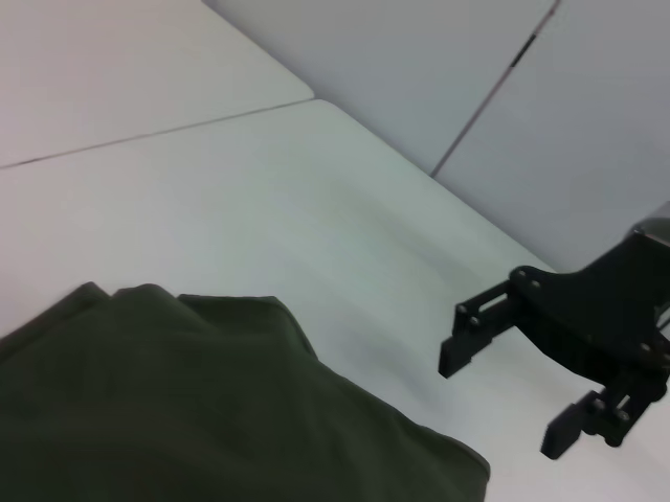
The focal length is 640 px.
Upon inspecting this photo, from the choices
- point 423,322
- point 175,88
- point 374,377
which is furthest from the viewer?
point 175,88

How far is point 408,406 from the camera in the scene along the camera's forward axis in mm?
442

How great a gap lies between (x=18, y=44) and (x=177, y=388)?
0.37 meters

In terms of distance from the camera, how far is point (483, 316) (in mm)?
362

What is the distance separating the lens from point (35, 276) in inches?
14.29

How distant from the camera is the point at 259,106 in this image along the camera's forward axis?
2.281ft

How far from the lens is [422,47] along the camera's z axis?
2.456 ft

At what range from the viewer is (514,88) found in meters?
0.72

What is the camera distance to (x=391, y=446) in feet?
1.15

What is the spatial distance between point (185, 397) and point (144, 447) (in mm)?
38

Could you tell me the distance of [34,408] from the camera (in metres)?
0.30

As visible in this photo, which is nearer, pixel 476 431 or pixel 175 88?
pixel 476 431

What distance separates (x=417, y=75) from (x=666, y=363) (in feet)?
1.74

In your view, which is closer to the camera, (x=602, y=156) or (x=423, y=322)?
(x=423, y=322)

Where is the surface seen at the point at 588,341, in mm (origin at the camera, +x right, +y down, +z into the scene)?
(132, 44, 325)

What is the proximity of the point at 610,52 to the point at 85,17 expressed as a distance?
1.758ft

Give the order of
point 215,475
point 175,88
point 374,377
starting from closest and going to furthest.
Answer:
1. point 215,475
2. point 374,377
3. point 175,88

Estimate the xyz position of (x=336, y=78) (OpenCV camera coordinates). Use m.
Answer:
(0.011, -0.223, 0.808)

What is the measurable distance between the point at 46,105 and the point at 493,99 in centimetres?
47.6

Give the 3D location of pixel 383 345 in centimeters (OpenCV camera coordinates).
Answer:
(4.2, 6.8, 48.0)

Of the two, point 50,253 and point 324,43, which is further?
point 324,43

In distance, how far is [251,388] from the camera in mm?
333

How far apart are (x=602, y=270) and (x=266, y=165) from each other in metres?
0.34
